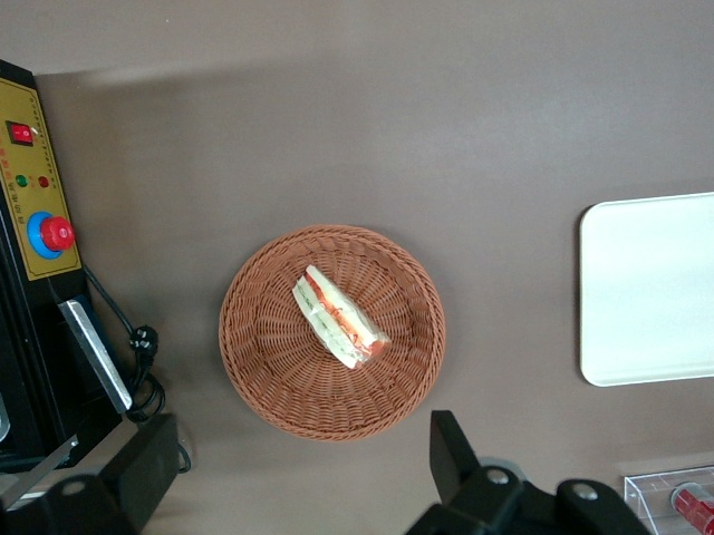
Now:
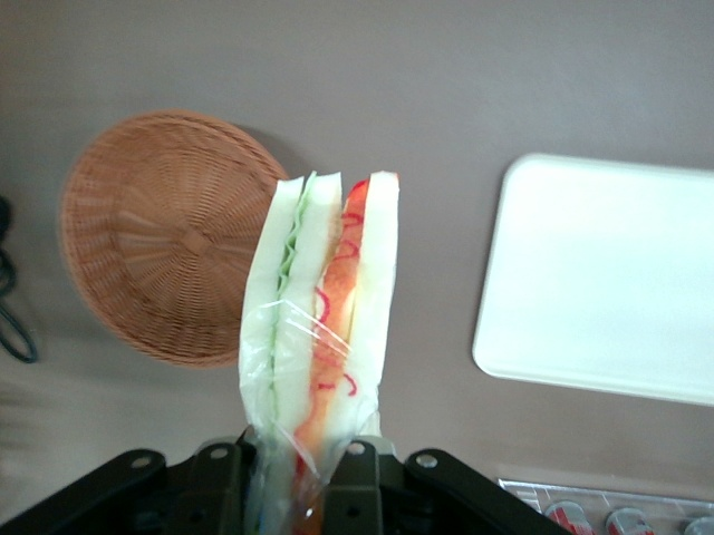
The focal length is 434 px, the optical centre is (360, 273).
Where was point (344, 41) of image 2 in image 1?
[432, 144]
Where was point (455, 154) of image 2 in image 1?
[535, 213]
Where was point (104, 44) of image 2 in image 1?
[230, 182]
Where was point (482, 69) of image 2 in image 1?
[544, 145]
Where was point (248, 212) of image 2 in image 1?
[375, 295]
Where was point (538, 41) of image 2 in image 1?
[583, 117]
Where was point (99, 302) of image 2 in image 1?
[259, 401]
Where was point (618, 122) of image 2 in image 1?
[656, 164]
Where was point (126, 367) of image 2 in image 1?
[274, 455]
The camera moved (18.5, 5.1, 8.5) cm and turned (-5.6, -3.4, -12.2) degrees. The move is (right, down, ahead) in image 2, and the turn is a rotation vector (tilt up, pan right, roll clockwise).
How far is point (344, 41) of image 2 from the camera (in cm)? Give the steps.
Same point in image 1: (432, 144)
Lens distortion: small
Without the rotation = (432, 144) rotated by (5.6, 3.4, 12.2) degrees = (493, 117)
Shift in x = 493 - 344 = 149 px
Pixels from centre = 493 - 360 = 133 px
Depth = (focal length * move right - pixels from centre * move ahead) / shift = (434 * 18.5 - 133 * 8.5) / 149 = (8029 - 1130.5) / 149 = 6898.5 / 149 = 46.3 cm
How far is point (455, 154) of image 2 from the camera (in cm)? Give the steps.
Same point in image 1: (535, 213)
Lens distortion: small
Without the rotation = (535, 213) rotated by (5.6, 3.4, 12.2) degrees = (582, 210)
Shift in x = 582 - 455 = 127 px
Pixels from centre = 582 - 360 = 222 px
Depth = (focal length * move right - pixels from centre * move ahead) / shift = (434 * 18.5 - 222 * 8.5) / 127 = (8029 - 1887) / 127 = 6142 / 127 = 48.4 cm
